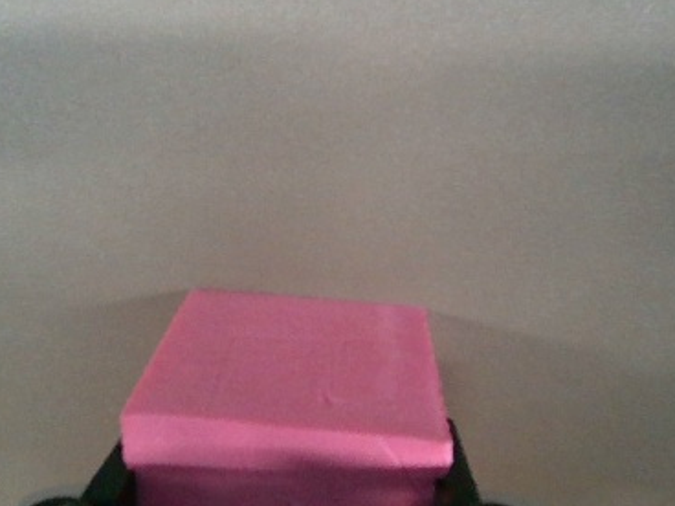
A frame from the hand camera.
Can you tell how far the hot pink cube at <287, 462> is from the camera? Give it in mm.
~132 millimeters
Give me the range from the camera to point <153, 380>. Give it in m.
~0.141 meters
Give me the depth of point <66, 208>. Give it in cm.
~17.4 centimeters
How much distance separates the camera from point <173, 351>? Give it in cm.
~15.2 centimeters
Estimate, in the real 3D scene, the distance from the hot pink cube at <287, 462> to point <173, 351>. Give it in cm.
~3.7 centimeters
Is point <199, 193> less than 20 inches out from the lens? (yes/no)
yes
